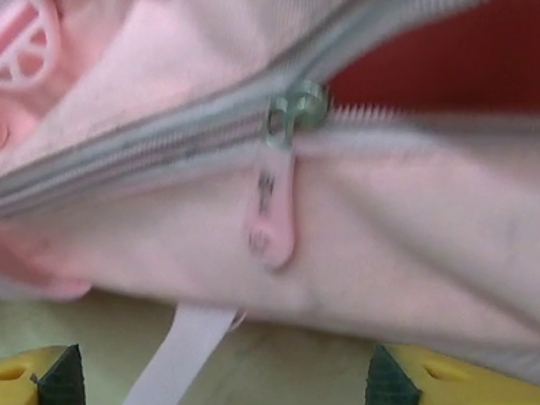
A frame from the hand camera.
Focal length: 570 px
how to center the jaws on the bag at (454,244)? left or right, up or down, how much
right: 4.7 cm, up: 0.7 cm
